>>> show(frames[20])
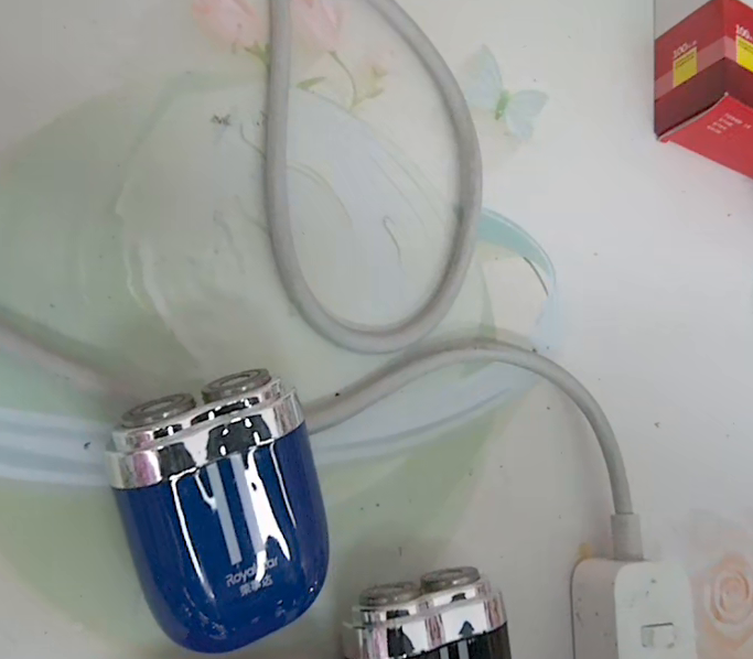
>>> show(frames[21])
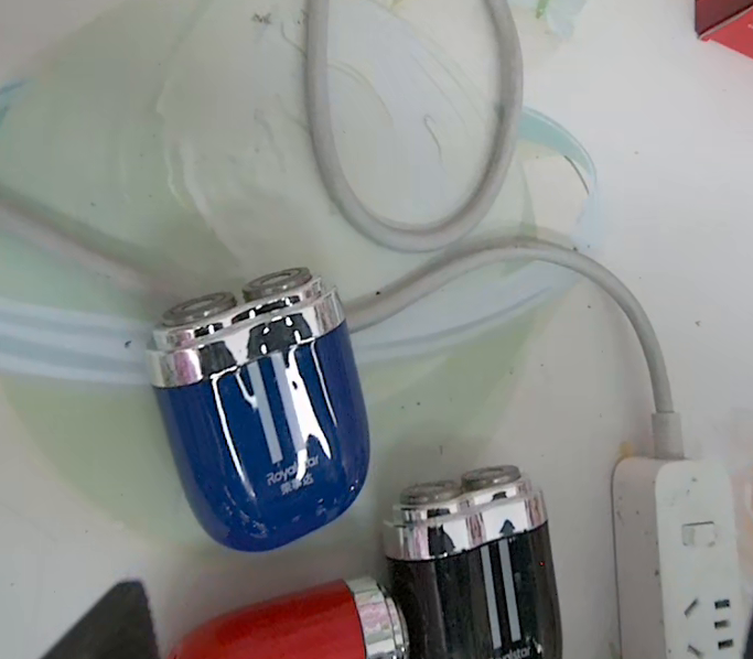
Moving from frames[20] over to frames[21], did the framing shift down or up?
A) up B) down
B
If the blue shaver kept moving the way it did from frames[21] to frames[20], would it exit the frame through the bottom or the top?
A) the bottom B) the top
A
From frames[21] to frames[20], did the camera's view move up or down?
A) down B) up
B
